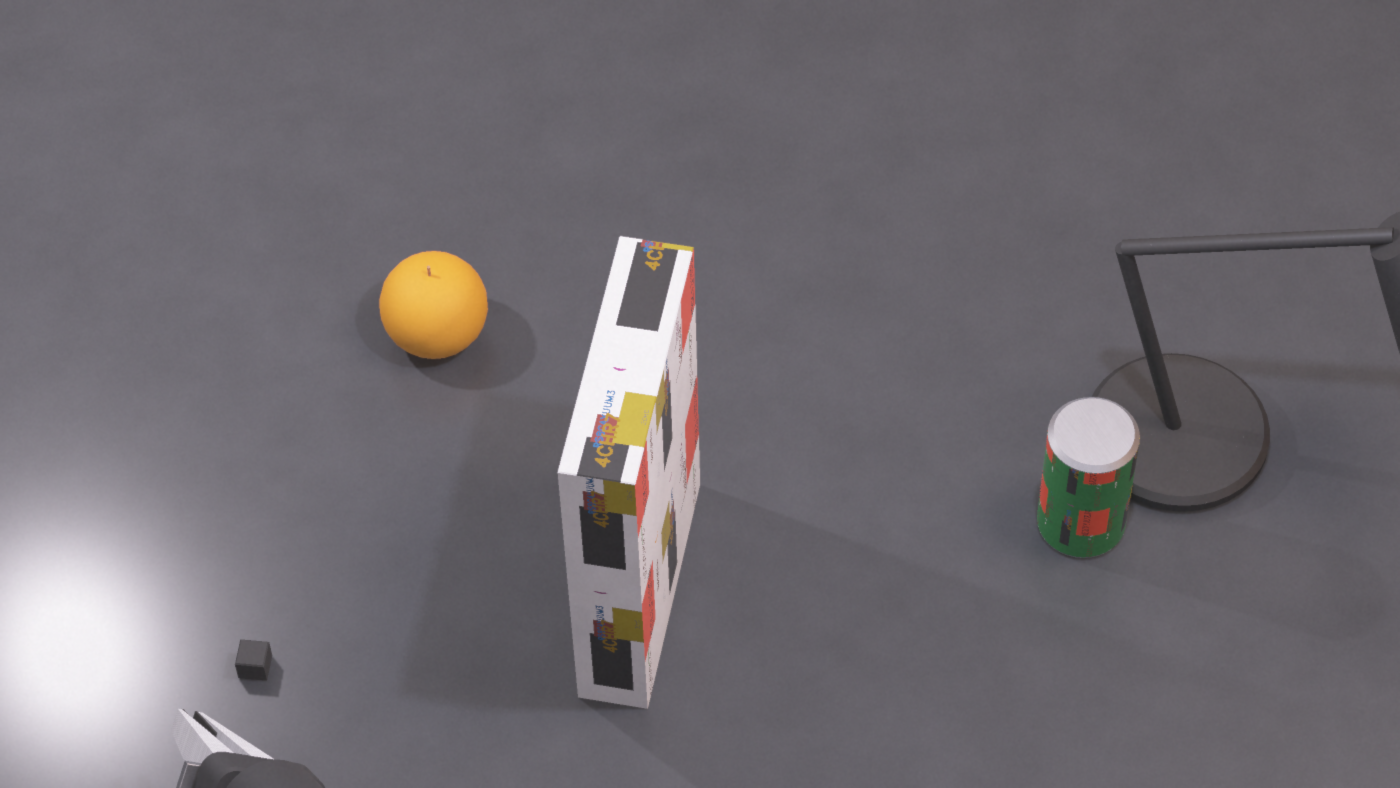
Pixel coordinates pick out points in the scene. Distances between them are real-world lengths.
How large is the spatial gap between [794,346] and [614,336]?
380 millimetres

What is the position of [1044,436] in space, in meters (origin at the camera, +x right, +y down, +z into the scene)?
(0.262, 0.032, 2.539)

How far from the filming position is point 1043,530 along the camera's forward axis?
247.5 centimetres

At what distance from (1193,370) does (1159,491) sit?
115 millimetres

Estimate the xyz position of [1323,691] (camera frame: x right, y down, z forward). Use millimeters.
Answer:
(450, 215, 2408)

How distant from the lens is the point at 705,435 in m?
2.54

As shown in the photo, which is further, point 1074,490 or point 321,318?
point 321,318

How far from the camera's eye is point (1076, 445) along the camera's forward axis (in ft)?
7.83

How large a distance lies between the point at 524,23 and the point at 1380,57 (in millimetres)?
709

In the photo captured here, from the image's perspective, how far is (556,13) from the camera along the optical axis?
9.155ft

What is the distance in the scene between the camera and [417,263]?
2.55 metres

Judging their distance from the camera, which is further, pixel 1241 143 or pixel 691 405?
pixel 1241 143

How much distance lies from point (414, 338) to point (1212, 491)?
613 mm

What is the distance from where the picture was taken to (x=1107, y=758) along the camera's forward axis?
238.0 cm

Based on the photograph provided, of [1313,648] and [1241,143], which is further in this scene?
[1241,143]

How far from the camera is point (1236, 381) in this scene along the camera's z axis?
254.4cm

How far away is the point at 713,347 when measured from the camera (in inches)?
102.02
